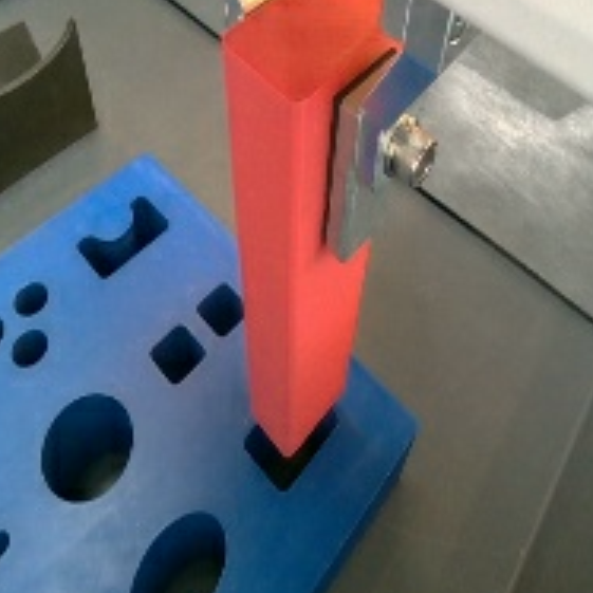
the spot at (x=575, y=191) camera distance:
36.2 centimetres
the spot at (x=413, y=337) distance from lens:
34.2 centimetres
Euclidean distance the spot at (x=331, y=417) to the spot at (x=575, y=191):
23.4 centimetres
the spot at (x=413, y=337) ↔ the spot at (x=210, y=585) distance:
17.7 centimetres
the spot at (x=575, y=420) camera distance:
31.9 centimetres
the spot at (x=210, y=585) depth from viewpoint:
25.4 centimetres
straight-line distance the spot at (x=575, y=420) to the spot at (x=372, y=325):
13.4 centimetres
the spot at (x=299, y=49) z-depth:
11.4 centimetres
